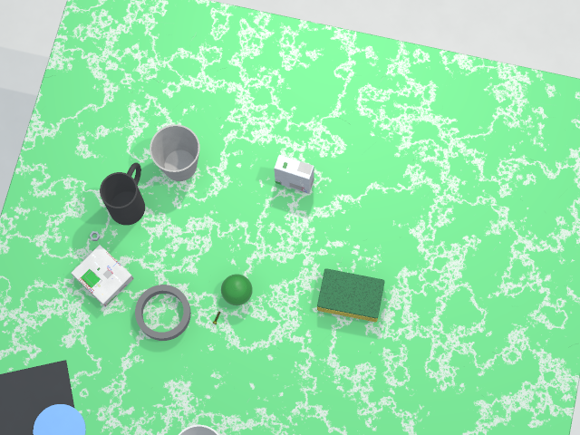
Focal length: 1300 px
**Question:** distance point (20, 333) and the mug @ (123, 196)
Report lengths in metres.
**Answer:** 0.31 m

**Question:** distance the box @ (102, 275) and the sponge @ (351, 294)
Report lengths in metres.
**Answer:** 0.45 m

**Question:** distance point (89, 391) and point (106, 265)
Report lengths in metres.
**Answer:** 0.23 m

